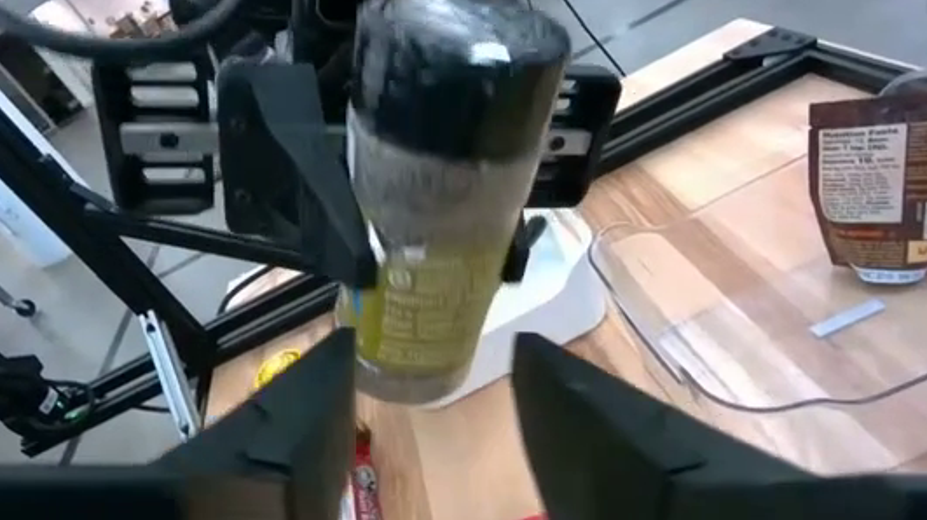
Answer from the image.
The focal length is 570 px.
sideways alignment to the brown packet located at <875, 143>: right: 28.0 cm
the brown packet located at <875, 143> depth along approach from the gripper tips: 23.9 cm
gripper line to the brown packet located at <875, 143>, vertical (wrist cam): up: 0.2 cm
